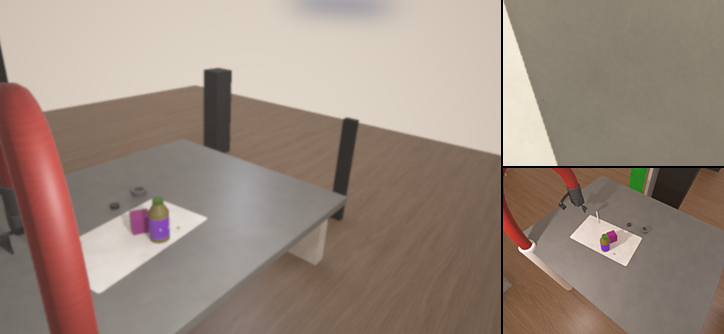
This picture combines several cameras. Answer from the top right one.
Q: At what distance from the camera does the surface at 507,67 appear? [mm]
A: Maybe 165 millimeters.
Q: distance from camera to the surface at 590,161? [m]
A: Roughly 0.191 meters from the viewpoint.
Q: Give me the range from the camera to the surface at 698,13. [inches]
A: About 6.5 inches from the camera.
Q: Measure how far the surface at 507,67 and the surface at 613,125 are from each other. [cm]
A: Roughly 6.9 centimeters.
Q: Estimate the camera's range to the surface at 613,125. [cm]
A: 18.4 centimeters, roughly.
